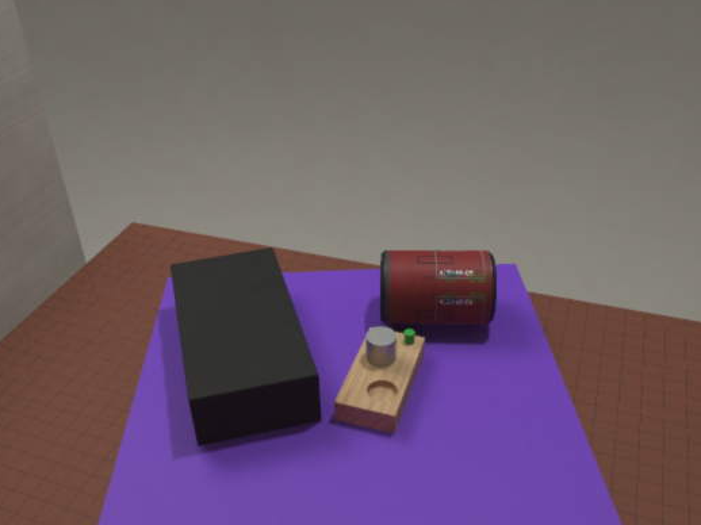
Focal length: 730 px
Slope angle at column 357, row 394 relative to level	0 degrees
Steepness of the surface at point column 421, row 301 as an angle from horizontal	76 degrees
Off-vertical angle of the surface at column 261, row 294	90 degrees
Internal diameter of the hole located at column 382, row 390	2.7 cm
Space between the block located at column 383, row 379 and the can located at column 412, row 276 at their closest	1.4 cm
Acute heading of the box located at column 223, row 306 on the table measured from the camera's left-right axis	74 degrees
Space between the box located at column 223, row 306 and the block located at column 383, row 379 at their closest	1.2 cm
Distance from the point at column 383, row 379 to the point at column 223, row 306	16.7 cm
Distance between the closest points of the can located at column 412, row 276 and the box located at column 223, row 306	8.5 cm
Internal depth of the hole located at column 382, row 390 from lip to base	0.7 cm
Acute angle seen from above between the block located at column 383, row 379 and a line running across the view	72 degrees
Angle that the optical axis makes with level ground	34 degrees
